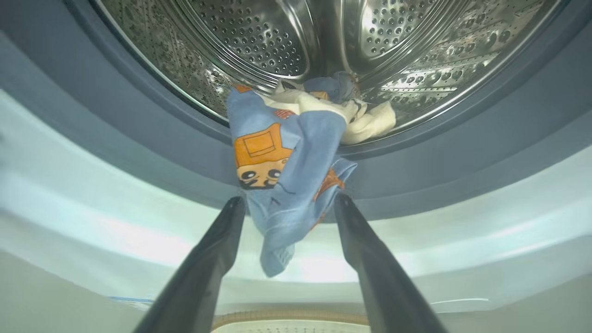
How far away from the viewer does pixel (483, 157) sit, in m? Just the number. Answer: 0.130
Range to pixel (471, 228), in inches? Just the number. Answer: 5.8
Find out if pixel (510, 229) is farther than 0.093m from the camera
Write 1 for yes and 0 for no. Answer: 1
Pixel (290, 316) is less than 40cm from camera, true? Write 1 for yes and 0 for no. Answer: 1
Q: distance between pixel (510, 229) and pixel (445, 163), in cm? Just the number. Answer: 6.1
